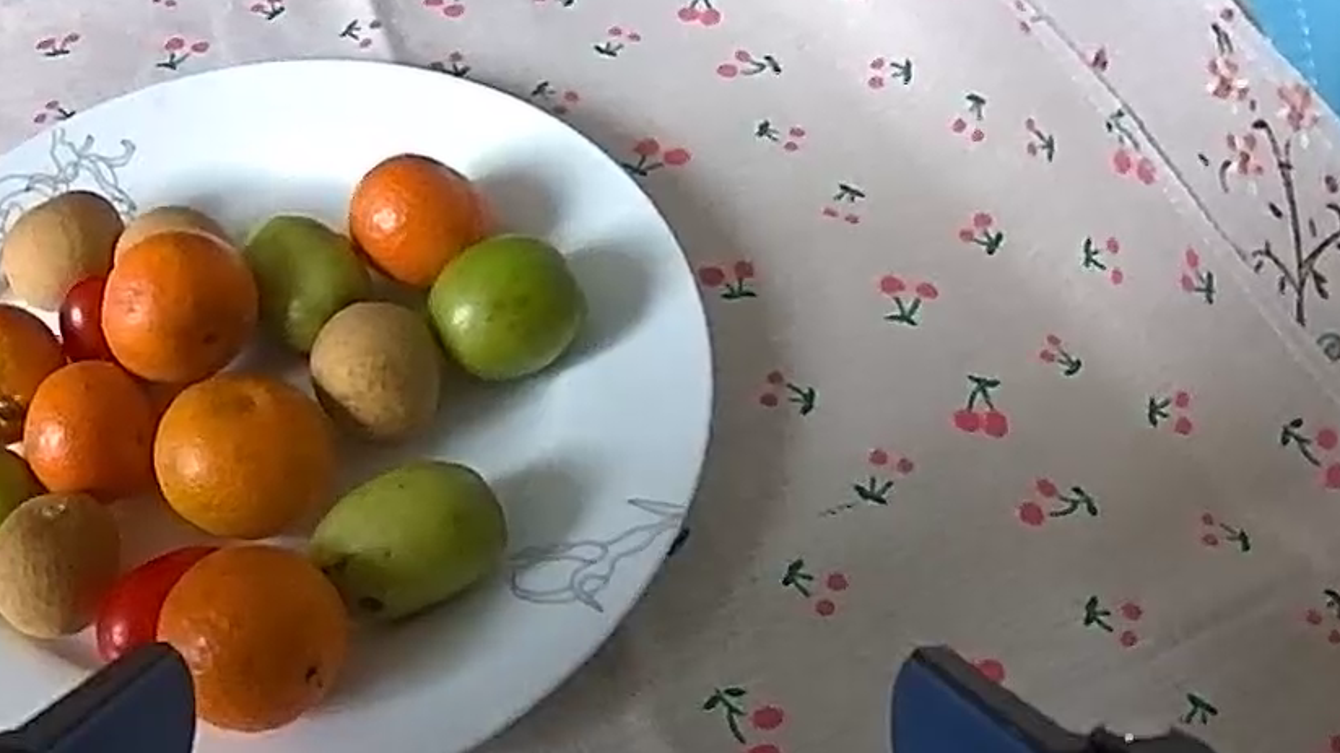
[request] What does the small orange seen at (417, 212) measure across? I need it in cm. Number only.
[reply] 2.7
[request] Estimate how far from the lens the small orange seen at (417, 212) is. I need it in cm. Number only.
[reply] 26.0
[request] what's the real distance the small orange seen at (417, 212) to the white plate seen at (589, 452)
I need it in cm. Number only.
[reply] 6.4
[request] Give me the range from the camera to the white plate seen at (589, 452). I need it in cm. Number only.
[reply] 24.7
